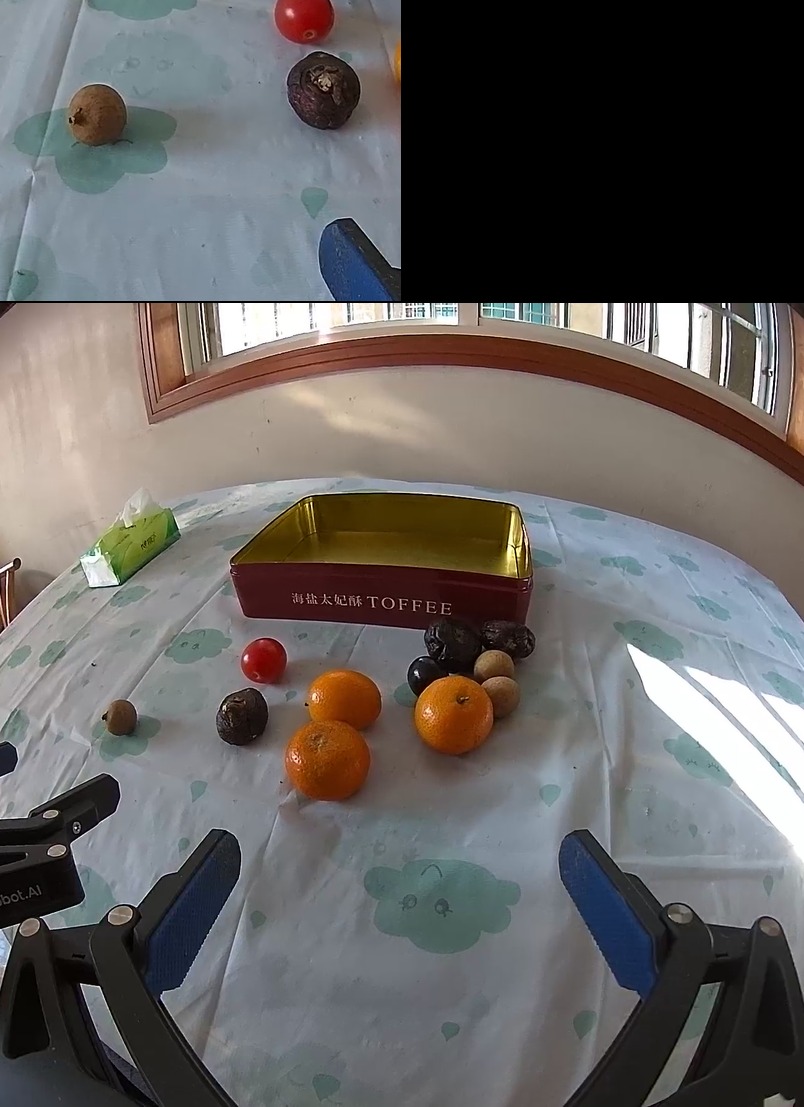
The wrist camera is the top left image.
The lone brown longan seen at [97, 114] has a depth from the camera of 17 centimetres.
